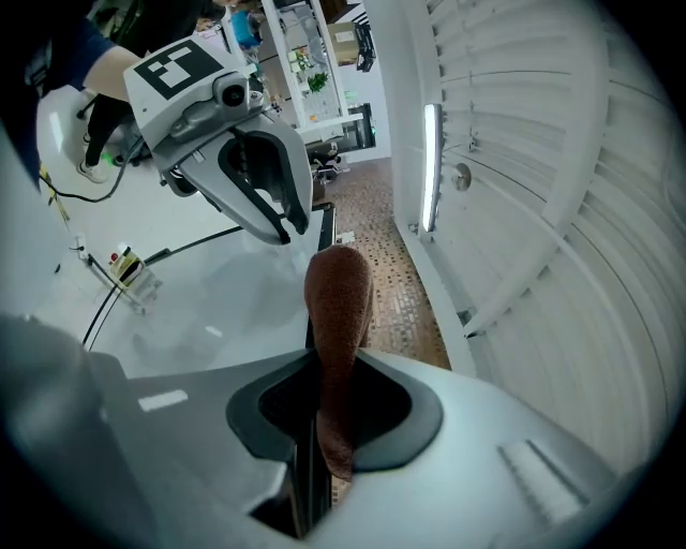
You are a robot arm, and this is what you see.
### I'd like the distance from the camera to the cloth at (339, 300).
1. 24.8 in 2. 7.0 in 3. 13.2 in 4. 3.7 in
4.

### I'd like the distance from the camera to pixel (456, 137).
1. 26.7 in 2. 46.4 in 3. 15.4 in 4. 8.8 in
2.

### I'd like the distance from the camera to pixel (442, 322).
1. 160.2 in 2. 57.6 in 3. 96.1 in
2.

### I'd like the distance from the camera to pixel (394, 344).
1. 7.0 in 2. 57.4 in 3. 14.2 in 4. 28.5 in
2.

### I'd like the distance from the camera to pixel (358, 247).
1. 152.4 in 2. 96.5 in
2.

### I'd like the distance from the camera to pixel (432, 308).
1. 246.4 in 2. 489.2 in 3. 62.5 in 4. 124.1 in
3.

